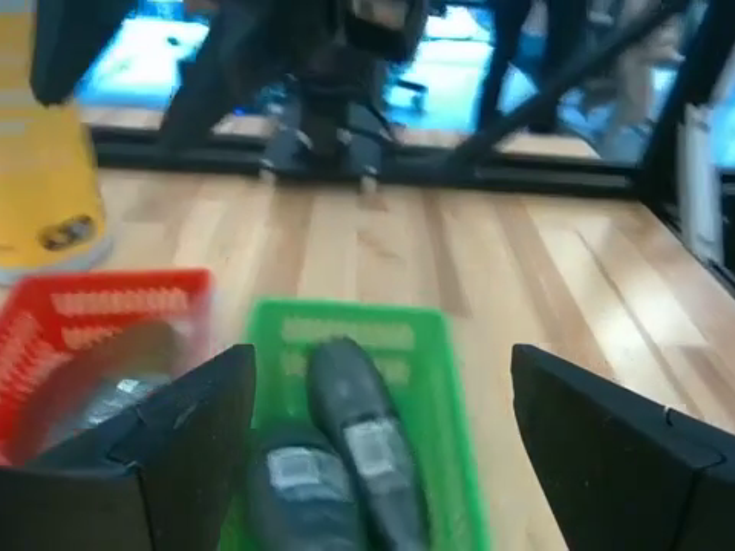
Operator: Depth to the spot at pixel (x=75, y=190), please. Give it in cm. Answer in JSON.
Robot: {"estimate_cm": 36.0}
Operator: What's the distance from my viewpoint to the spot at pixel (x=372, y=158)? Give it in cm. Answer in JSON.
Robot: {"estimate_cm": 53.6}
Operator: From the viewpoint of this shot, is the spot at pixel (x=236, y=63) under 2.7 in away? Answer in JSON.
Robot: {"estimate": false}
